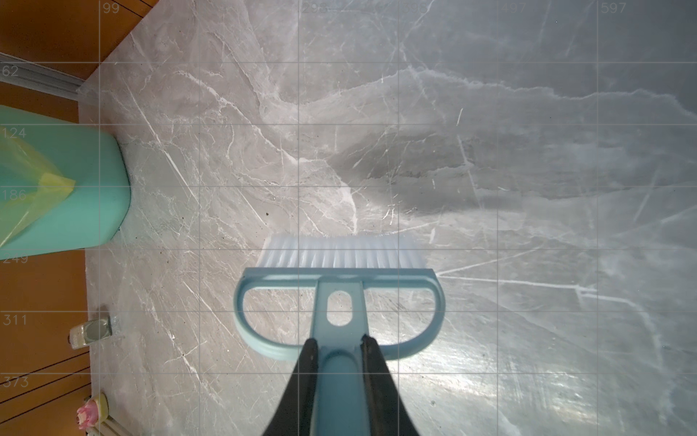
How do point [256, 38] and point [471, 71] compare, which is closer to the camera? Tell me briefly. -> Point [471, 71] is nearer.
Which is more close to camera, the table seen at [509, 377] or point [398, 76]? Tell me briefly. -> The table seen at [509, 377] is closer.
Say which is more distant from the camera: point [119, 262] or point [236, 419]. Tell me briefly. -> It would be point [119, 262].
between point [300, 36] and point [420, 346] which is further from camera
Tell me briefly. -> That's point [300, 36].
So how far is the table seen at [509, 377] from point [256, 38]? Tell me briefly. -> Approximately 0.377 metres.
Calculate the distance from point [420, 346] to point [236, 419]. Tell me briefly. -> Estimated: 0.324 metres.
